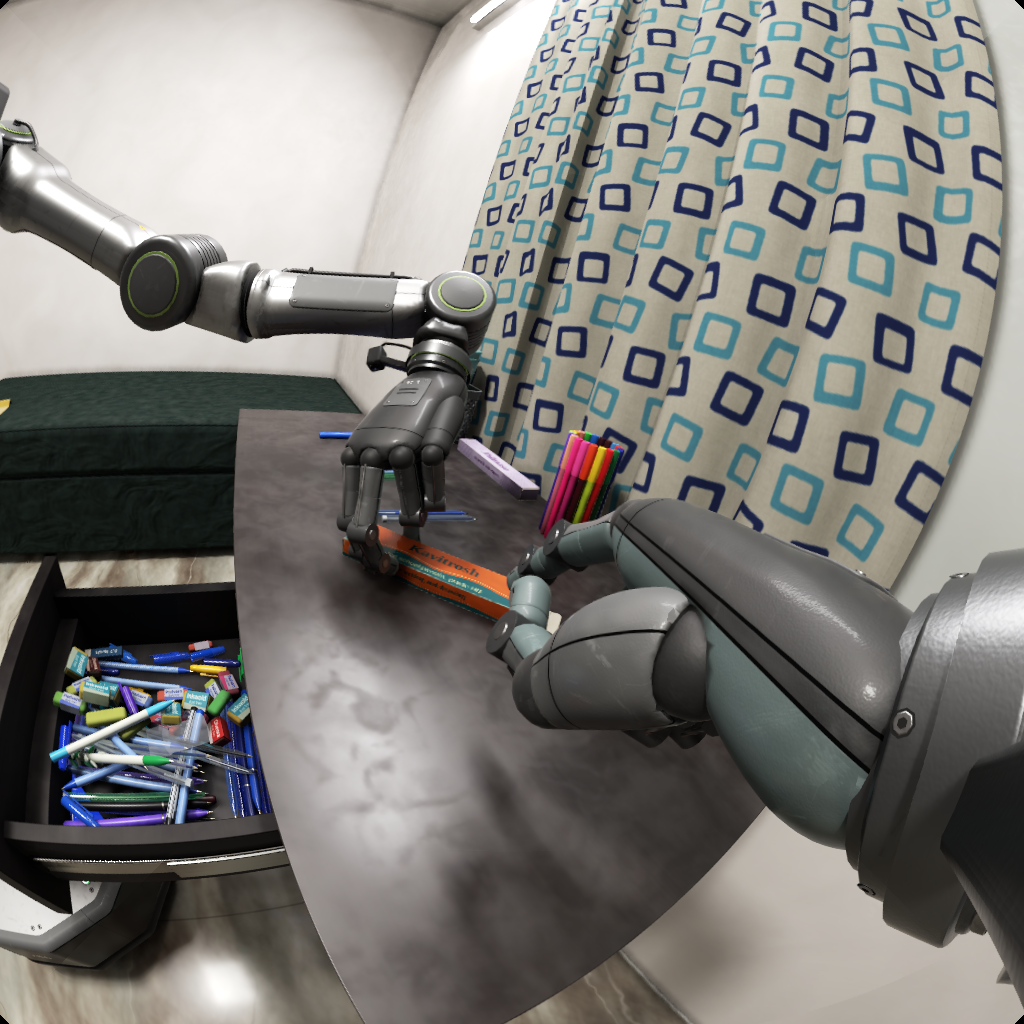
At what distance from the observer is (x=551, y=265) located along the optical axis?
69.2 cm

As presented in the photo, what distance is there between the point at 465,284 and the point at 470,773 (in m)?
0.42

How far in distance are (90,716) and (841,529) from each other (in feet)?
2.31

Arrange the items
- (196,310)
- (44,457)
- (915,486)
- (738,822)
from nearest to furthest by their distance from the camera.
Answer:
(738,822)
(915,486)
(196,310)
(44,457)

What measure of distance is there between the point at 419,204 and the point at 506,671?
5.164 feet

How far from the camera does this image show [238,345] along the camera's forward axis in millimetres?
1746

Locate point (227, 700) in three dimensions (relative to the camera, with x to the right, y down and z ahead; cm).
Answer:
(-24.9, 16.5, 29.7)

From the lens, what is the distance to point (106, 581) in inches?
40.10

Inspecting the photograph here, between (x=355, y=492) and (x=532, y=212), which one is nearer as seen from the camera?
(x=355, y=492)

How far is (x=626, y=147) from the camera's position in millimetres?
485

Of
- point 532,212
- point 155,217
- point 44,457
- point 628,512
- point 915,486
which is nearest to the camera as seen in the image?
point 628,512

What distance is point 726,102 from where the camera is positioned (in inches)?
13.84

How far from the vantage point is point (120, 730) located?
0.21 metres

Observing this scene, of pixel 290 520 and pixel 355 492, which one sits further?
pixel 290 520

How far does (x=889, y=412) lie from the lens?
300mm

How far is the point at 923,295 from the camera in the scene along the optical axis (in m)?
0.25

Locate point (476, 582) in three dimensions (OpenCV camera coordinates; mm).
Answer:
(-32, 63, 382)

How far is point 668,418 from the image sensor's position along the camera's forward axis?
0.48 metres

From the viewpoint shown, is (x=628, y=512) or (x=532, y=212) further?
(x=532, y=212)

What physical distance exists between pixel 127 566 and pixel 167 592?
52.41 inches

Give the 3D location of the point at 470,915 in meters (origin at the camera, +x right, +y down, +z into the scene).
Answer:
(-0.020, 0.197, 0.145)

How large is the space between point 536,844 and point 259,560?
320 mm

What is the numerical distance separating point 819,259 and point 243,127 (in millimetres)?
2363
